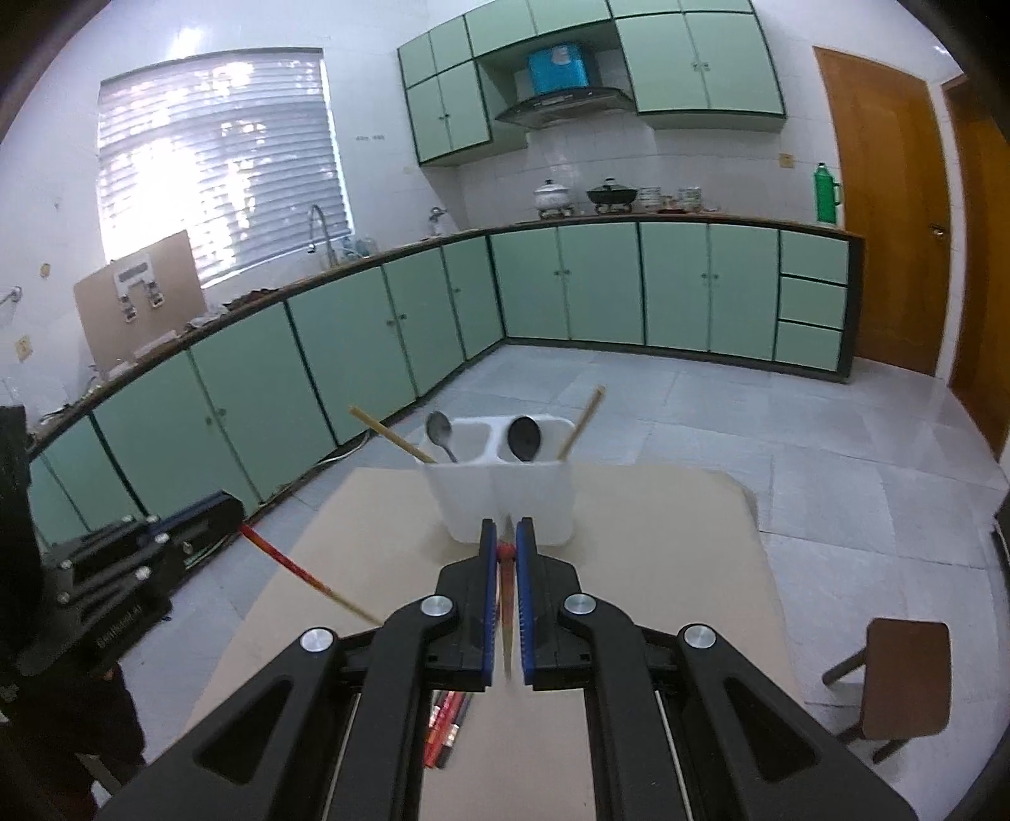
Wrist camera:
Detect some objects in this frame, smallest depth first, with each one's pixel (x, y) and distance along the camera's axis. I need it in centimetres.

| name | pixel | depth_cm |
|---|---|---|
| white utensil holder | [487, 480] | 35.6 |
| black ladle | [524, 437] | 37.9 |
| black ladle | [438, 425] | 39.5 |
| black range hood | [566, 105] | 156.2 |
| white pot | [551, 195] | 200.5 |

